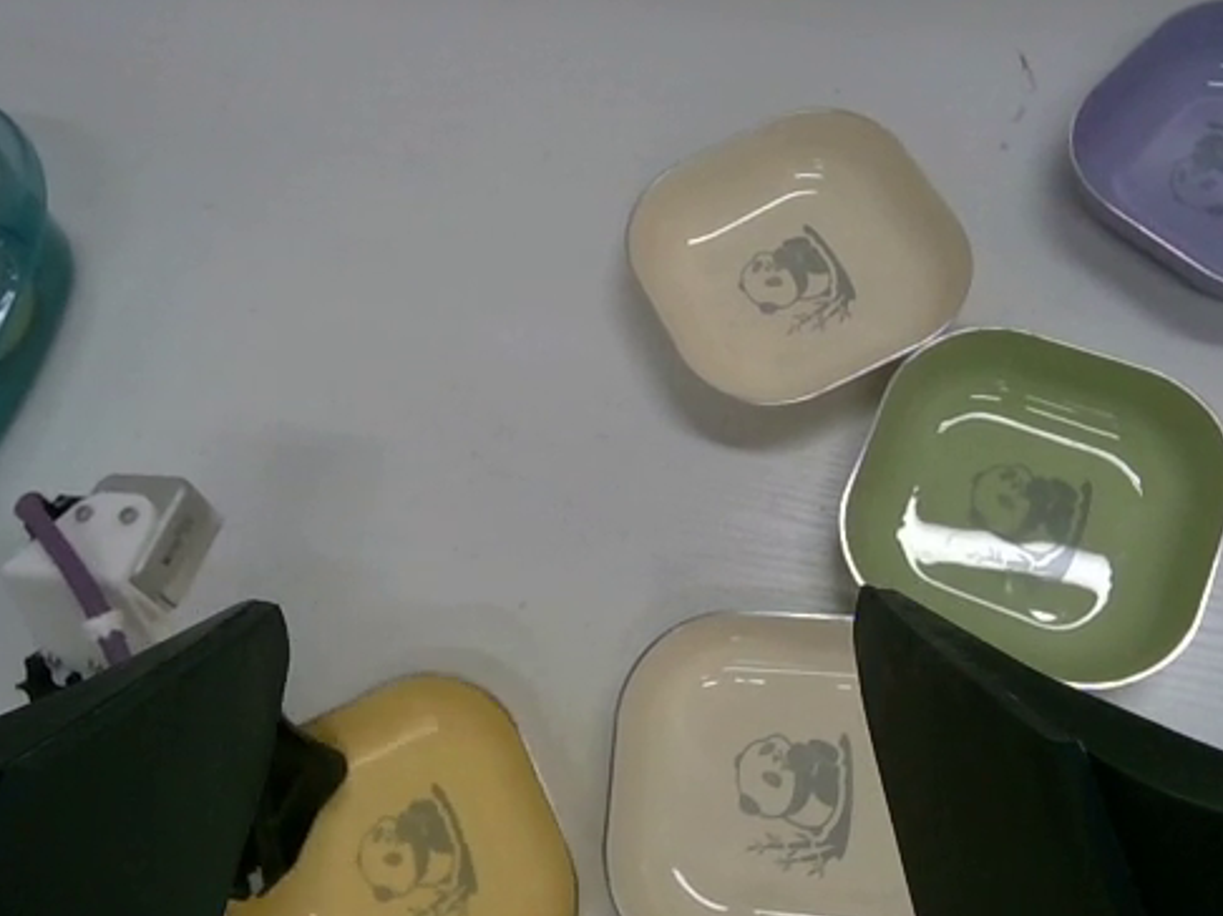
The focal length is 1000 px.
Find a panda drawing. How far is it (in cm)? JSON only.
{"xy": [791, 783], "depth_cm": 41.6}
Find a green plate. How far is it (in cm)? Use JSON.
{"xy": [1043, 486], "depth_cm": 43.7}
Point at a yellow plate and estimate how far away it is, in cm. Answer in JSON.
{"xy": [424, 914], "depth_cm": 41.7}
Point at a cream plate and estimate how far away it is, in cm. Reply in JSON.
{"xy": [753, 864], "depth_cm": 40.7}
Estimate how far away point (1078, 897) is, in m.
0.080
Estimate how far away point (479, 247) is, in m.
0.537
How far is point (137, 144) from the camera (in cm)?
60.8
